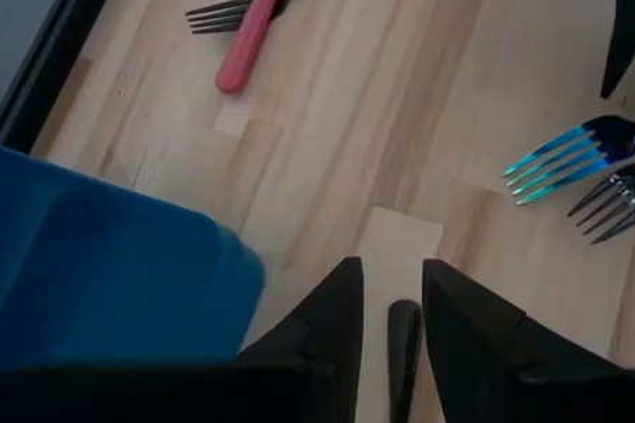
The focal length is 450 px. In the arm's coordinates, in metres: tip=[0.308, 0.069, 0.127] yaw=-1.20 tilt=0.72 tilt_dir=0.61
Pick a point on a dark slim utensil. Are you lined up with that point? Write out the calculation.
Dark slim utensil: pixel (404, 355)
Where the gripper would land if lowered straight down: (436, 327)
Gap right in the image ≈ -0.017 m
Gap up in the image ≈ -0.014 m
Image right, in the arm's axes = (cos(yaw), sin(yaw)) = (cos(-1.20), sin(-1.20)) = (0.362, -0.932)
Image up, in the arm's axes = (-sin(yaw), cos(yaw)) = (0.932, 0.362)
Move = gap right × image right + gap up × image up = -0.017 × (0.362, -0.932) + (-0.014) × (0.932, 0.362) = (-0.019, 0.011) m
New position = tip + move = (0.308, 0.069) + (-0.019, 0.011) = (0.289, 0.080) m
Distance to move = √((-0.019)² + 0.011²) = 0.022 m
Lined up (within 0.02 m)? 0.022 ≥ 0.02, so no
